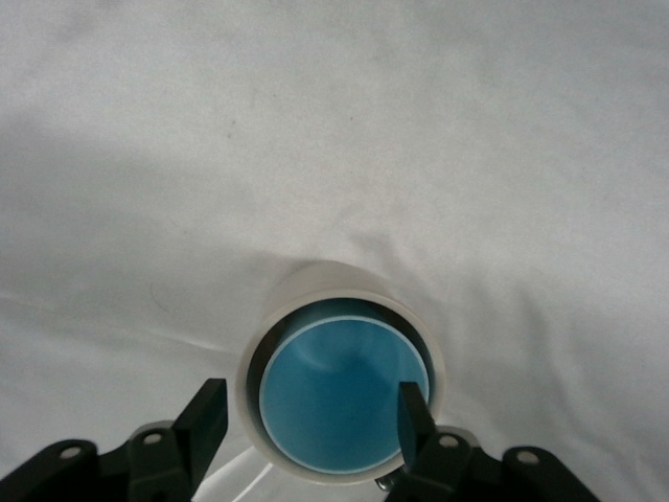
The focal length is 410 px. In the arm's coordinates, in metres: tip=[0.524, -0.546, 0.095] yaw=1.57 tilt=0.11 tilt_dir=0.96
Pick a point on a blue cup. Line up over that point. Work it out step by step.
Blue cup: pixel (340, 361)
Spot straight below the gripper: (308, 339)
Error right in the picture ≈ 0.018 m
Error up in the picture ≈ -0.014 m
Picture right, in the arm's axes = (cos(yaw), sin(yaw)) = (cos(1.57), sin(1.57)) = (0.001, 1.000)
Picture up, in the arm's axes = (-sin(yaw), cos(yaw)) = (-1.000, 0.001)
Move = error right · picture right + error up · picture up = 0.018 · (0.001, 1.000) + (-0.014) · (-1.000, 0.001) = (0.014, 0.018) m
Target = tip + move = (0.524, -0.546) + (0.014, 0.018) = (0.538, -0.528) m
Length of the move = √(0.014² + 0.018²) = 0.023 m
Lined up before the move (within 0.02 m)? 0.023 ≥ 0.02, so no
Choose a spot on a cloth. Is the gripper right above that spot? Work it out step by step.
Cloth: pixel (463, 151)
Spot straight below the gripper: (308, 339)
Error right in the picture ≈ 0.098 m
Error up in the picture ≈ 0.111 m
Picture right, in the arm's axes = (cos(yaw), sin(yaw)) = (cos(1.57), sin(1.57)) = (0.001, 1.000)
Picture up, in the arm's axes = (-sin(yaw), cos(yaw)) = (-1.000, 0.001)
Move = error right · picture right + error up · picture up = 0.098 · (0.001, 1.000) + 0.111 · (-1.000, 0.001) = (-0.111, 0.098) m
Target = tip + move = (0.524, -0.546) + (-0.111, 0.098) = (0.413, -0.448) m
Length of the move = √((-0.111)² + 0.098²) = 0.148 m
Lined up (within 0.02 m)? 0.148 ≥ 0.02, so no
